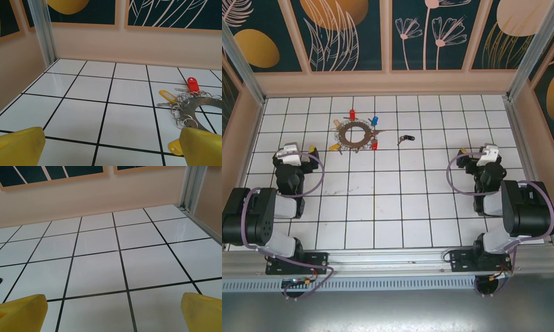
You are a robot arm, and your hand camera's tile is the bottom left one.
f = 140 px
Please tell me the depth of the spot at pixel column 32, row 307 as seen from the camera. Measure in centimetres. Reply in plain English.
The z-distance from the camera to the spot at pixel column 32, row 307 is 7.9 centimetres.
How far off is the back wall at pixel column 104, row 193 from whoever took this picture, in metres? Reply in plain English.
The back wall at pixel column 104, row 193 is at a depth of 0.445 metres.
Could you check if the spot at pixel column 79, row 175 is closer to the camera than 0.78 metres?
yep
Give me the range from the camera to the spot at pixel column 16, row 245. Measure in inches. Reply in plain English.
From where the picture was taken, the spot at pixel column 16, row 245 is about 13.9 inches away.
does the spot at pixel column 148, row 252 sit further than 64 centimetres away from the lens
nope
